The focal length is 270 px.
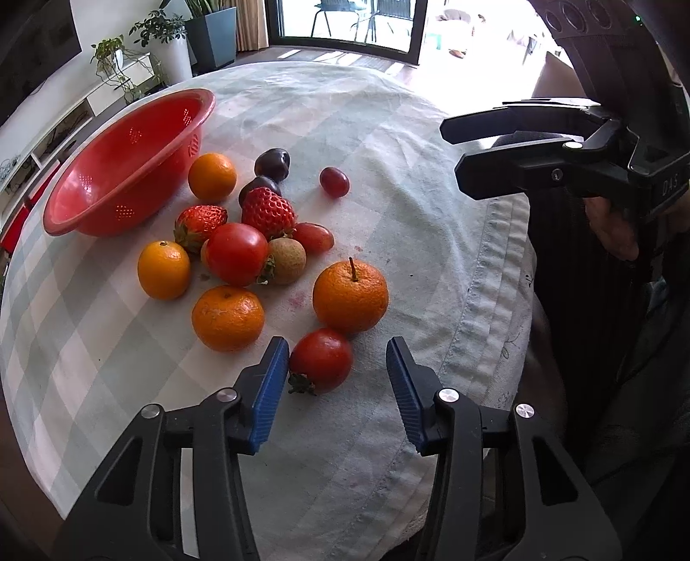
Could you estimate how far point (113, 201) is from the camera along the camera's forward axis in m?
0.117

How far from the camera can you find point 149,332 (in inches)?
5.54

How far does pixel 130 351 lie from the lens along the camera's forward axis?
0.133 m

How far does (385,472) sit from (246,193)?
18.7 centimetres

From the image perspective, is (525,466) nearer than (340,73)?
Yes

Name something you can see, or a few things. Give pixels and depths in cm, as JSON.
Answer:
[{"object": "small tomato", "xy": [321, 360], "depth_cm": 11.4}, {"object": "stemmed orange", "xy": [350, 297], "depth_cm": 12.5}, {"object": "red colander bowl", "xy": [130, 168], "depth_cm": 21.5}]

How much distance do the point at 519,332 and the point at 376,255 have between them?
4.30 inches

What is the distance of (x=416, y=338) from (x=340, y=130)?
207mm

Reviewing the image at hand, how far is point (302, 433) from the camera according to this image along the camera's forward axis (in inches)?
4.66

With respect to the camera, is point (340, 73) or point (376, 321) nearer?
point (376, 321)

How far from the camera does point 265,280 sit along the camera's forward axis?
0.443 ft

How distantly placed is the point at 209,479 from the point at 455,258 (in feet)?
0.568

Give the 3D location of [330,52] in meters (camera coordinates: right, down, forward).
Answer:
(-0.051, -1.877, 1.651)

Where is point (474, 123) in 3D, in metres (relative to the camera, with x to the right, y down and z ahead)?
(0.089, -0.099, 0.136)

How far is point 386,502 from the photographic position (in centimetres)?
9.7

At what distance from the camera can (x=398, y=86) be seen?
0.294m

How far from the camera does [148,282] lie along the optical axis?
12.9 centimetres

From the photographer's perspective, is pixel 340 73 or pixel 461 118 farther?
pixel 340 73
